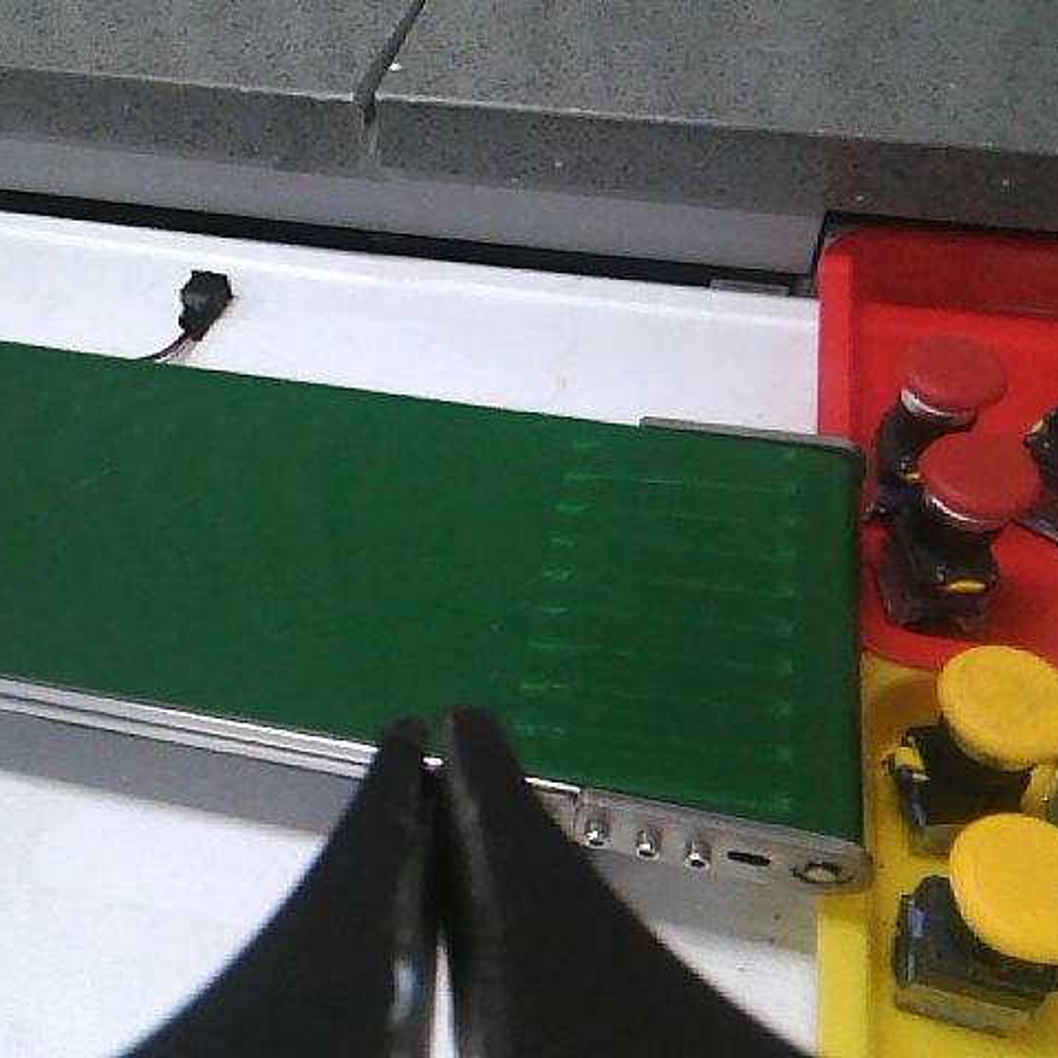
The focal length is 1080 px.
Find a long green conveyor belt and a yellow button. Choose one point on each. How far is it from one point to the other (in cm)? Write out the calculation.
Long green conveyor belt: pixel (327, 560), depth ≈ 37.0 cm
Yellow button: pixel (1032, 893), depth ≈ 27.5 cm
Offset across the image ≈ 20.2 cm
Depth offset = 37.0 - 27.5 = 9.5 cm
Total distance = sqrt(offset across the image^2 + depth offset^2) = sqrt(20.2^2 + 9.5^2) = 22.3 cm
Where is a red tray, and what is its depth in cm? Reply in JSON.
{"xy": [1045, 298], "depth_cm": 51.7}
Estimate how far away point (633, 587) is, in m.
0.356
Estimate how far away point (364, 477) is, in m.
0.394
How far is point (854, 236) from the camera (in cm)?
51.9
